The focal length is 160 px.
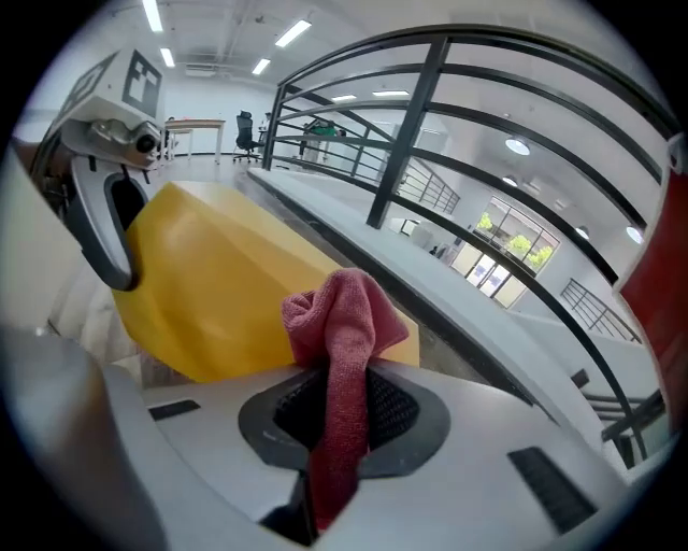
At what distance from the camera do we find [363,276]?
0.105 meters

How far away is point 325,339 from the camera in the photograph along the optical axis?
0.095 metres

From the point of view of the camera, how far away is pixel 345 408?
0.071m

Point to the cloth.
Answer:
(339, 323)

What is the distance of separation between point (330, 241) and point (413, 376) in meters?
0.608

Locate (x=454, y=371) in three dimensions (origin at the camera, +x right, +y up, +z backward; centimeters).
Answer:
(26.0, -23.2, -32.3)

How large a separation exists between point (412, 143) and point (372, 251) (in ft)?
1.335

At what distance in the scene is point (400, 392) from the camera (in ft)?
0.199

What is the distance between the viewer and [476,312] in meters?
0.386

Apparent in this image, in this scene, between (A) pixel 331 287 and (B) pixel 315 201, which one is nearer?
(A) pixel 331 287

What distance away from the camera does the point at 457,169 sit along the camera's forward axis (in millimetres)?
371

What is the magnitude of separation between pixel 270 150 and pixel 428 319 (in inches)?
71.51

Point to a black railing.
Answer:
(427, 95)

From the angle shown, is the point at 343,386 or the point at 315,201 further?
the point at 315,201

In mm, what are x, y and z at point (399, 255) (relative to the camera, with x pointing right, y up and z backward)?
(170, 71, -522)

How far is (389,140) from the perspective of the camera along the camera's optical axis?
6.830ft

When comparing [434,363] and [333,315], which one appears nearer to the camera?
[333,315]

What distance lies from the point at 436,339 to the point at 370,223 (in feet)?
1.599

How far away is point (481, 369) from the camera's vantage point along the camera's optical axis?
1.043 feet
